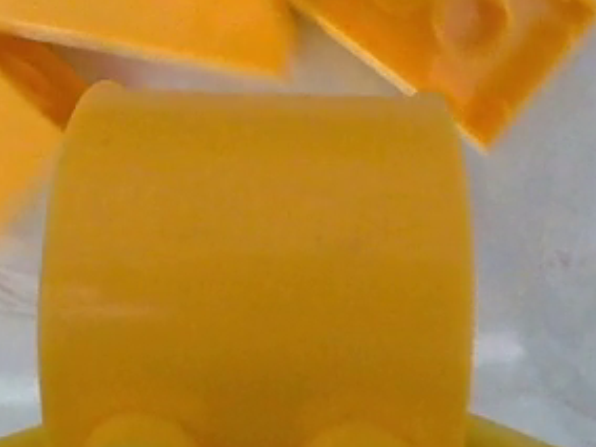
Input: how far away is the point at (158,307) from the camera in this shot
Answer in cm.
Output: That's 6.3cm.
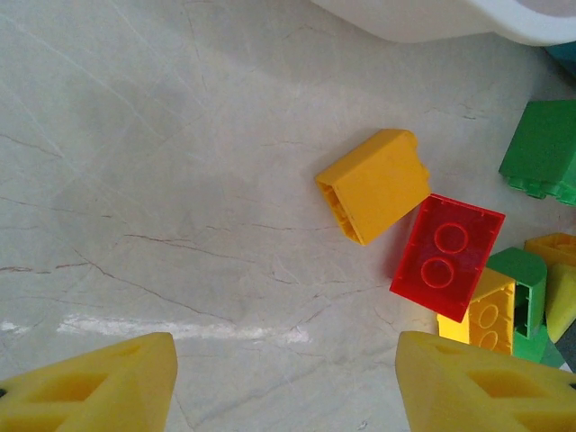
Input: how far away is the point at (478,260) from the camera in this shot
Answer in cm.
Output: That's 14.3cm.
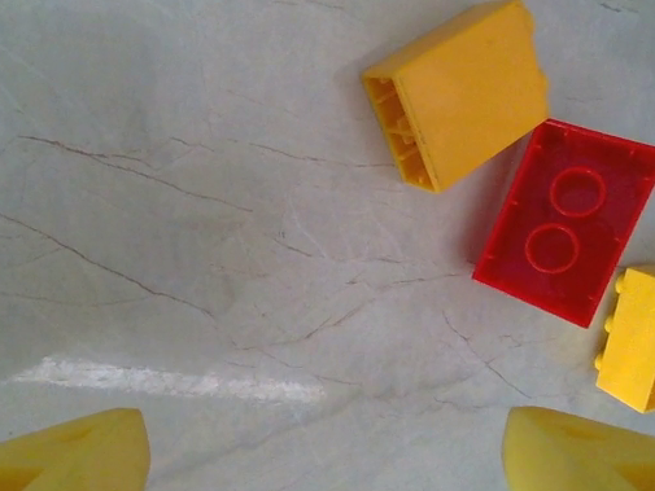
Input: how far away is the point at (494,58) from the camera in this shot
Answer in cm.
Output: That's 11.8cm.
